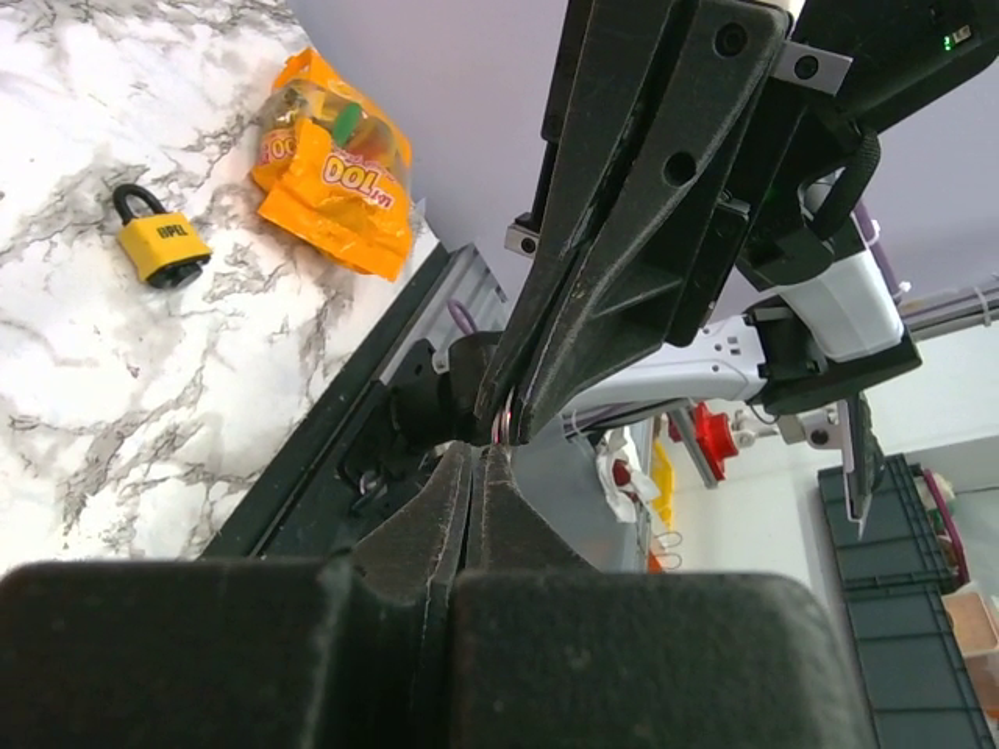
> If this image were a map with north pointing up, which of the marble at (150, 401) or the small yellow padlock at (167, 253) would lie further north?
the small yellow padlock
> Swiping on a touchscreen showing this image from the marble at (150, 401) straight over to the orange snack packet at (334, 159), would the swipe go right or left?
right
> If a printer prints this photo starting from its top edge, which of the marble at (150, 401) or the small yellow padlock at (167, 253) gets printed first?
the small yellow padlock
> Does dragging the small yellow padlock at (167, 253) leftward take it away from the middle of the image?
yes
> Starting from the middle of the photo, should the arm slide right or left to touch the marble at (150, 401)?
left
